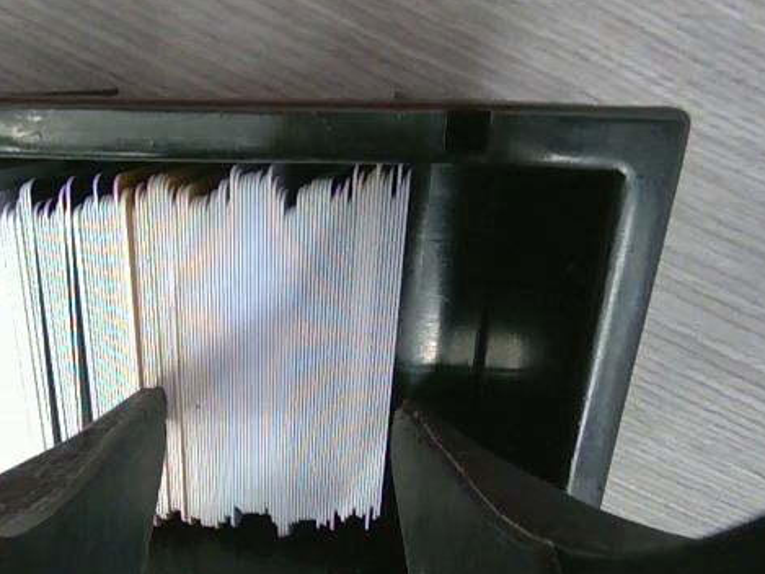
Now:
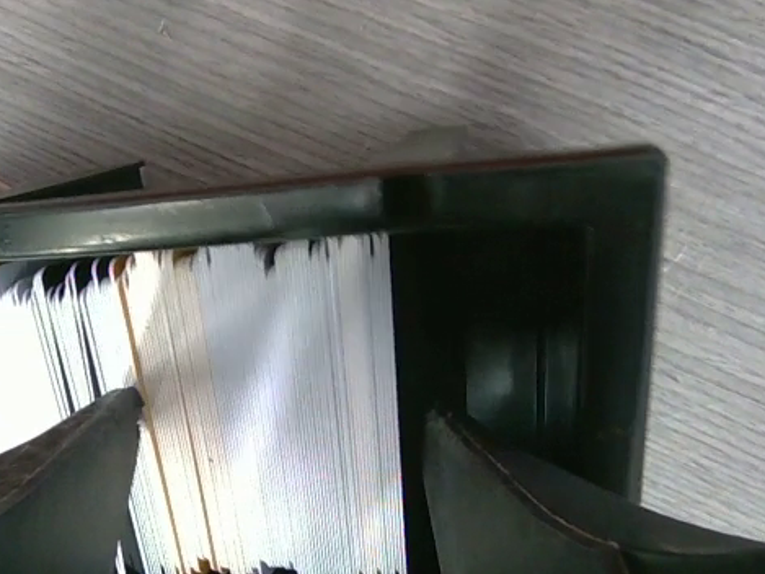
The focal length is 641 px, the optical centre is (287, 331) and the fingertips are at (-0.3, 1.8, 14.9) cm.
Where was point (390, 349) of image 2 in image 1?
[396, 293]
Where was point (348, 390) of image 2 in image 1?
[351, 334]
